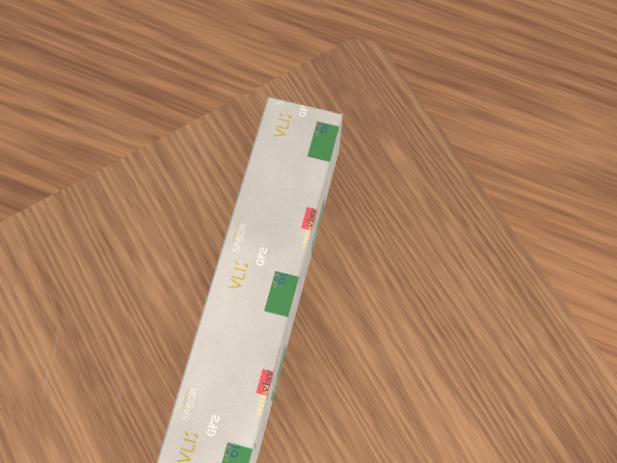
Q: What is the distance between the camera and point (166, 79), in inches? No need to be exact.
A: 17
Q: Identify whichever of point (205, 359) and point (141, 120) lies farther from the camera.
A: point (141, 120)
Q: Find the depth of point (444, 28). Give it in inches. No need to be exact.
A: 18
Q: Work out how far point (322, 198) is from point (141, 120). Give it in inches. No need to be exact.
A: 5
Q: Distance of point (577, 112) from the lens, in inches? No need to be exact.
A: 17
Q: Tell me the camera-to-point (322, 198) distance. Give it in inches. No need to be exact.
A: 15
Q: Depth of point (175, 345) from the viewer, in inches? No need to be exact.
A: 15
